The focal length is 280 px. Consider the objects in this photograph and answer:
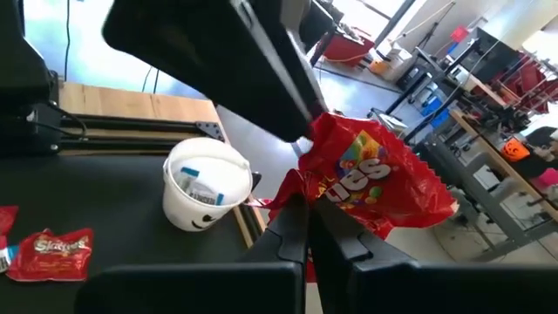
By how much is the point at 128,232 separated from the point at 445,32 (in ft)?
16.277

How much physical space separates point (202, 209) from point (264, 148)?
1.761m

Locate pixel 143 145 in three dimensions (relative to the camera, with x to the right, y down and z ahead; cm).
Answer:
(-29.1, -2.4, 57.8)

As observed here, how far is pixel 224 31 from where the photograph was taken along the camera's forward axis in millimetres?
96

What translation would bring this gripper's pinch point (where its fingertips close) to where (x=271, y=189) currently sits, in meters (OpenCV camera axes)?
(-0.102, 0.206, 1.834)

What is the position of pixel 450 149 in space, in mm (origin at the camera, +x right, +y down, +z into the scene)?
(1686, -74, 2864)

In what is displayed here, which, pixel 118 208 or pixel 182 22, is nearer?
pixel 182 22

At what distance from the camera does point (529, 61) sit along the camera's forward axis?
294.9 centimetres

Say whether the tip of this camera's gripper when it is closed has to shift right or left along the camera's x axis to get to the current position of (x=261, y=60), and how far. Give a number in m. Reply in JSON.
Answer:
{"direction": "left", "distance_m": 0.019}

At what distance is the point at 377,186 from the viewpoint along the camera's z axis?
0.108m

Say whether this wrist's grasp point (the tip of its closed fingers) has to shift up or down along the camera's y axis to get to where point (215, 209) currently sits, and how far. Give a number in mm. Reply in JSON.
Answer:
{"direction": "down", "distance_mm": 66}

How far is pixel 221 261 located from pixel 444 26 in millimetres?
4889

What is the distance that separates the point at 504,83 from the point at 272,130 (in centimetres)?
389.0

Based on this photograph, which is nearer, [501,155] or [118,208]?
[118,208]

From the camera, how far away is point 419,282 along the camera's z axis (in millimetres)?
35

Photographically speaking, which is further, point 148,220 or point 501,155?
point 501,155

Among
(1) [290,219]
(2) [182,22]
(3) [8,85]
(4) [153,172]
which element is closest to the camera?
(1) [290,219]

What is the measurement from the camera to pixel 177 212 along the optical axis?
1.545ft

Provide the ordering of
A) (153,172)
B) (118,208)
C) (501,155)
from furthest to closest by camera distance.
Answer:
(501,155) → (153,172) → (118,208)

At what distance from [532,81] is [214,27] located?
3886 millimetres

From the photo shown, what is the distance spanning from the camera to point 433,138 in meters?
2.743

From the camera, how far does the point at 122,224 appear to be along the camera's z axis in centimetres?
46.1

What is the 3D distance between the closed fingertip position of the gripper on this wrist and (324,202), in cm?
1.6

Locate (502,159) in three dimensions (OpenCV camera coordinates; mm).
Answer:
(1803, 19, 2318)

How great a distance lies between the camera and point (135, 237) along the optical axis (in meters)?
0.459

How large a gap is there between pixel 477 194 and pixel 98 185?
2.959 meters

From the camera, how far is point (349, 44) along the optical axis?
4.107 metres
